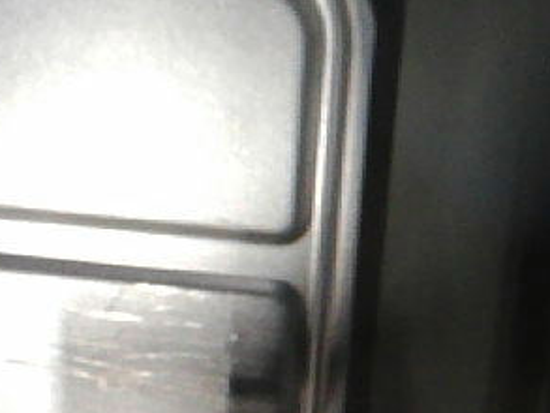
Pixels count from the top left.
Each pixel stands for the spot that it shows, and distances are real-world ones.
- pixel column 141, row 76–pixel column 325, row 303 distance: 4.3 cm
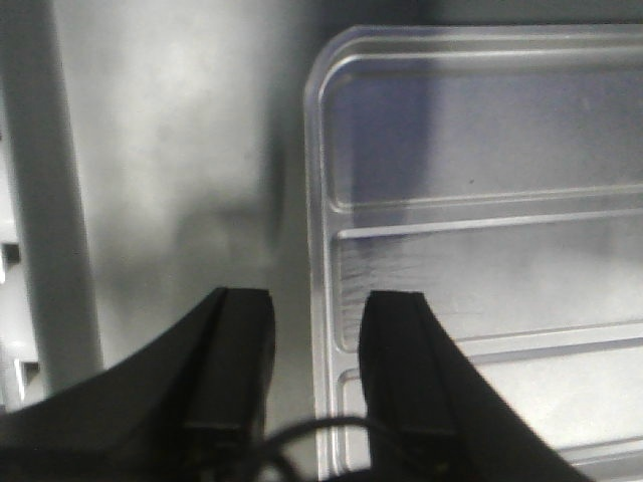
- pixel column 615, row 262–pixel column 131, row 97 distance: 16.3 cm
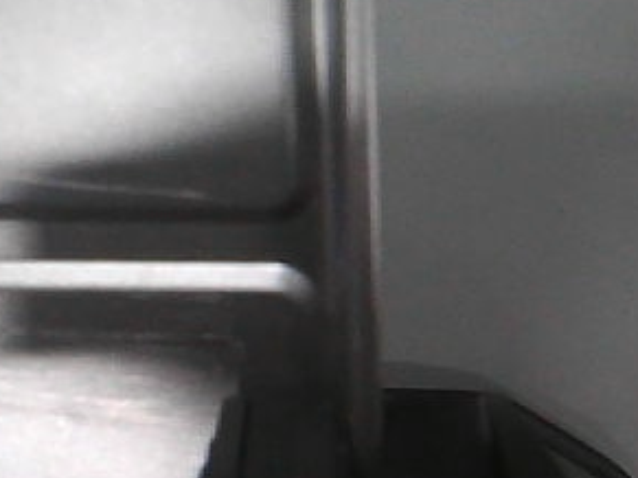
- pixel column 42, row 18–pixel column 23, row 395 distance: 4.9 cm
